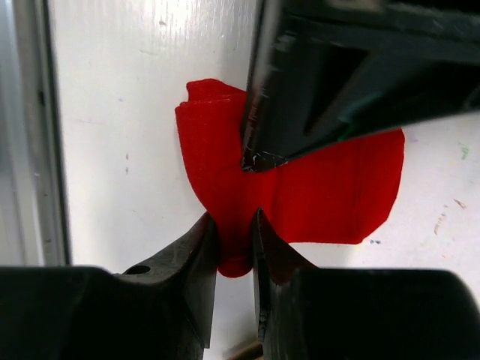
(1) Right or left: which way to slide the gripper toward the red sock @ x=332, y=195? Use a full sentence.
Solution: The red sock @ x=332, y=195 lies to the gripper's right.
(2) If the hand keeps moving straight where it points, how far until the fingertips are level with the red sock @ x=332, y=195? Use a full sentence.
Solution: In the gripper's forward direction, the gap from the tips to the red sock @ x=332, y=195 measures 12 millimetres.
